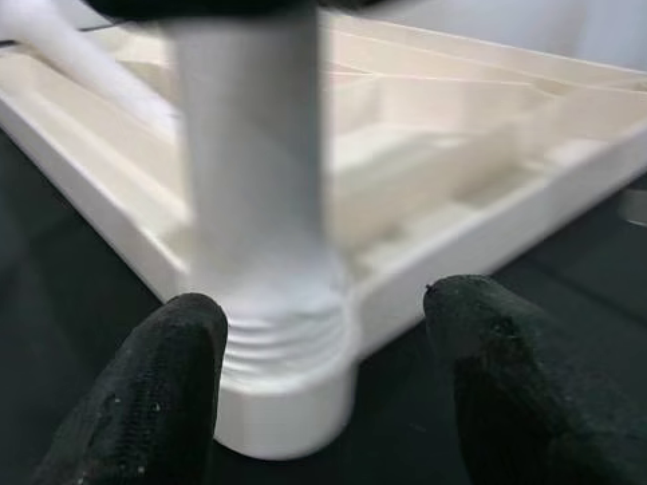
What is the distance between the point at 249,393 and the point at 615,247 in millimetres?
221

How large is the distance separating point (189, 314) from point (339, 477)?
0.106 metres

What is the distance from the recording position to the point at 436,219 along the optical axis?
0.897ft

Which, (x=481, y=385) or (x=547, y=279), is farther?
(x=547, y=279)

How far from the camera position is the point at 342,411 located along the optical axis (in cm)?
18.0

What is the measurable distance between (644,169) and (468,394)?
34.1cm

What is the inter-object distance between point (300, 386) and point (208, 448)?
0.246 ft

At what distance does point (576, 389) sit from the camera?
64 mm

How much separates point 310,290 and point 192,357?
0.079m

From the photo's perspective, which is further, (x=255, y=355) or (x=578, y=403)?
(x=255, y=355)

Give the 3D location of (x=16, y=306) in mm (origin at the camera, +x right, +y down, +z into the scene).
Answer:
(-146, 30, 249)

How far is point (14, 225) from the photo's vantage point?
0.307m

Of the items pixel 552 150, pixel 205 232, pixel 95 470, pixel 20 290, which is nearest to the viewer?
pixel 95 470

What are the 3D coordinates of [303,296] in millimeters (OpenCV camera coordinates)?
(-6, 15, 153)

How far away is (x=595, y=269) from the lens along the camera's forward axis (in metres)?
0.272

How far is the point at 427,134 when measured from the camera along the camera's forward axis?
0.385m

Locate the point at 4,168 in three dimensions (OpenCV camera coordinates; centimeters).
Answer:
(-22.1, -5.2, 36.4)

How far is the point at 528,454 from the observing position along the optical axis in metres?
0.065

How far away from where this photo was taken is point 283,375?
157 millimetres

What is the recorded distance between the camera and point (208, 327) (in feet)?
0.285

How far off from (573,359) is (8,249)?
298 mm

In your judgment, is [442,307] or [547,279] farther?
[547,279]

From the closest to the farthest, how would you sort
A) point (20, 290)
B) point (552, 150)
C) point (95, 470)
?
point (95, 470), point (20, 290), point (552, 150)
